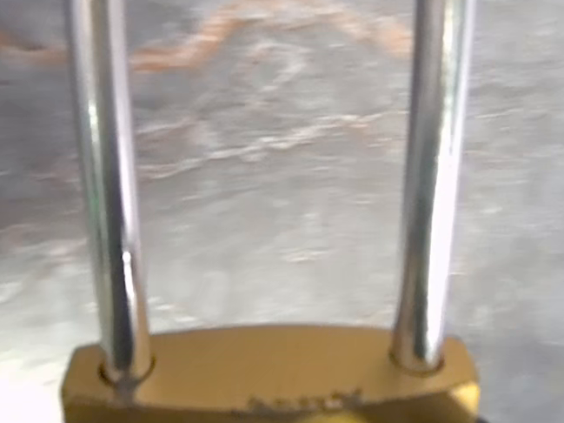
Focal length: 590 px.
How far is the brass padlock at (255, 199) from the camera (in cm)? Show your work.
True size ≈ 4.7 cm
Endpoints: (86, 199), (455, 199)
Size in the image = 455 − 86 = 369 px
Distance = focal length × true size / size in the image = 590 × 4.7 / 369 = 7.5 cm
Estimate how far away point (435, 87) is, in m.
0.070
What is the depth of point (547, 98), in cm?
26.5
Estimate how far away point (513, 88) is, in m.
0.250
